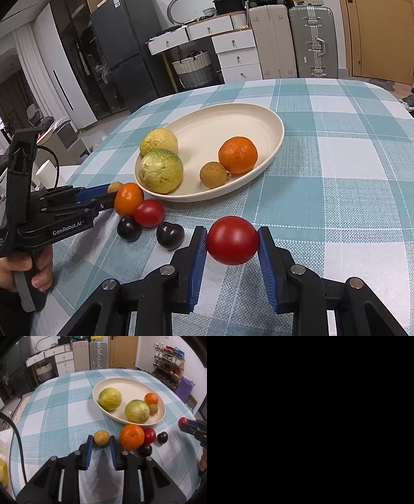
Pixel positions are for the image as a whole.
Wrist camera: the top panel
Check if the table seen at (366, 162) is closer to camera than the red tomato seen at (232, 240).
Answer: No
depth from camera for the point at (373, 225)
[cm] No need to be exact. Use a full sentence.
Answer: In this image, the depth of the point at (373, 225) is roughly 13 centimetres.
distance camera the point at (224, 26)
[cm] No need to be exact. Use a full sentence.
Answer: The point at (224, 26) is at a depth of 145 centimetres.
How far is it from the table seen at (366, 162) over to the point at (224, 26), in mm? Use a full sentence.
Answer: distance from the table seen at (366, 162) to the point at (224, 26) is roughly 1811 millimetres
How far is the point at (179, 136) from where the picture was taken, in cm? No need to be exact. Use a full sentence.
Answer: Seen from the camera, the point at (179, 136) lies at a depth of 35 centimetres.
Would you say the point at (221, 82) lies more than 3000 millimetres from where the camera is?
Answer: No
